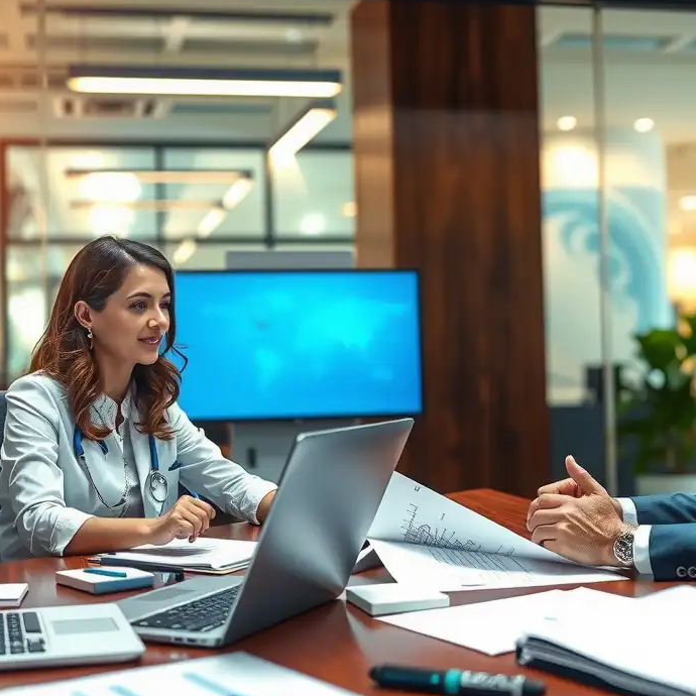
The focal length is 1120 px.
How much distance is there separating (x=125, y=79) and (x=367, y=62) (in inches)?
43.7

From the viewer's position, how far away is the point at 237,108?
5753 millimetres

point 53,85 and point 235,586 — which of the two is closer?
point 235,586

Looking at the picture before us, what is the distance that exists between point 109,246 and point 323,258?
1.19 m

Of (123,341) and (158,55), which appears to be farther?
(158,55)

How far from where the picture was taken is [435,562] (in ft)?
4.99

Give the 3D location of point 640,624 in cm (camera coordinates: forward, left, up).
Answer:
(105, -27, -26)

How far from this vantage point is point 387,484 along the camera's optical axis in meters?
1.44

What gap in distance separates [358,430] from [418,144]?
381cm

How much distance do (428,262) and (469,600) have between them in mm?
3528

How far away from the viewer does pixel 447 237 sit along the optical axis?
4791 millimetres

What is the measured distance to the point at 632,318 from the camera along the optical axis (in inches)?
212

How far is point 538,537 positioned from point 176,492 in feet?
3.22

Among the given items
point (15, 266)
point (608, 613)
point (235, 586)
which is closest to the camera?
point (608, 613)

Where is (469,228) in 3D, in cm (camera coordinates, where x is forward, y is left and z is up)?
(482, -52, 52)

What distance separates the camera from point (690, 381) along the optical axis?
5.47m

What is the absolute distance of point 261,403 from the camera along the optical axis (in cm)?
308

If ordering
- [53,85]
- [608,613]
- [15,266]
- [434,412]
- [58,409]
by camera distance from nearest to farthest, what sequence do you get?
[608,613], [58,409], [434,412], [53,85], [15,266]

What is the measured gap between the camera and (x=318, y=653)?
3.54ft

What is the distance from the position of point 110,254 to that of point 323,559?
1.24 metres

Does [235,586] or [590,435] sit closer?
[235,586]

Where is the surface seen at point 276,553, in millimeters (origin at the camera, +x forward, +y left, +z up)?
(1066, 68, -195)

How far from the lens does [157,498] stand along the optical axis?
215 centimetres
